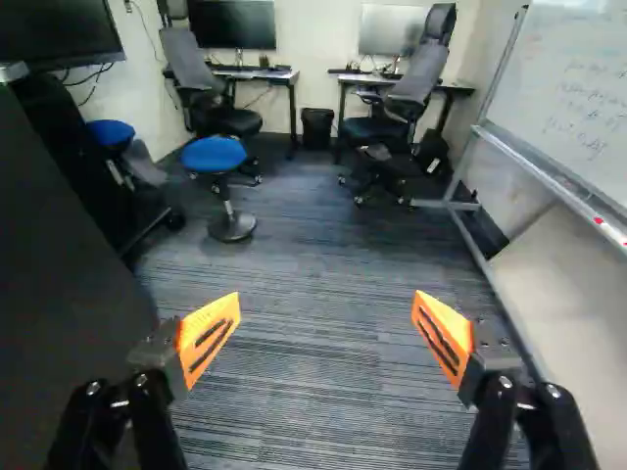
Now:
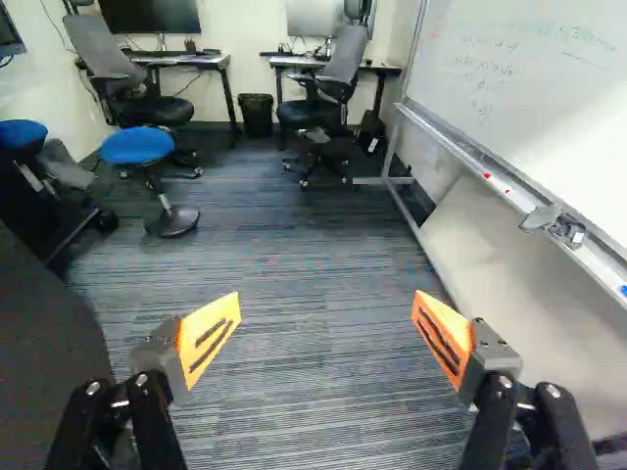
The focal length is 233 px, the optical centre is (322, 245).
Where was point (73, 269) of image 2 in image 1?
[142, 262]
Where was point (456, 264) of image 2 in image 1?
[532, 312]
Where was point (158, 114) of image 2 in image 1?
[230, 124]
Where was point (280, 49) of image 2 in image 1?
[348, 66]
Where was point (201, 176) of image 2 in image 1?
[260, 184]
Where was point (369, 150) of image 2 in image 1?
[429, 170]
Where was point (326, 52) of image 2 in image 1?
[395, 70]
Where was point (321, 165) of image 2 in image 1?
[378, 183]
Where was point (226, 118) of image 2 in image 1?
[288, 130]
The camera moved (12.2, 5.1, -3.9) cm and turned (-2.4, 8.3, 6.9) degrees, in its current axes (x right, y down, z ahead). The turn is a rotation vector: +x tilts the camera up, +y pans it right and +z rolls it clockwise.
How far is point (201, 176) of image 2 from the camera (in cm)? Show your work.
In image 1: (260, 184)
Lens distortion: small
Corrected for the turn = (260, 184) rotated by (2.4, -8.3, -6.9) degrees = (213, 180)
Parallax in x = 213 − 201 = 12 px
Pixels from centre = 213 − 322 = -109 px
Depth = (focal length × move right − pixels from centre × move ahead) / parallax = (233 × 12.2 − (-109) × (-3.9)) / 12 = (2842.6 − 425.1) / 12 = 2417.5 / 12 = 201.5 cm
